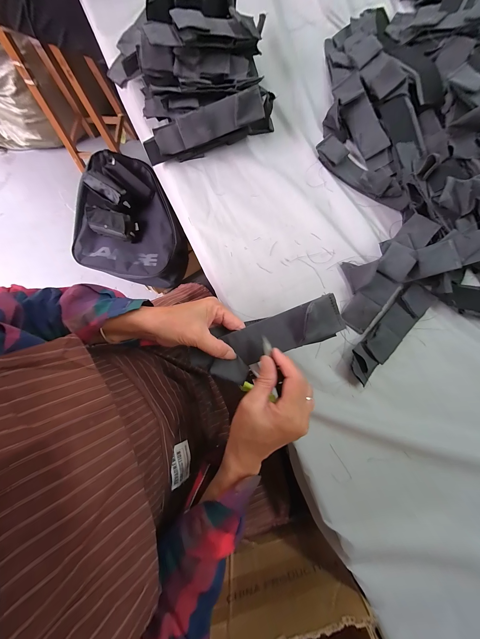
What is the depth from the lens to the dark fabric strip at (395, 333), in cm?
36.1
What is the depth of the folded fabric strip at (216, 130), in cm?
40.8
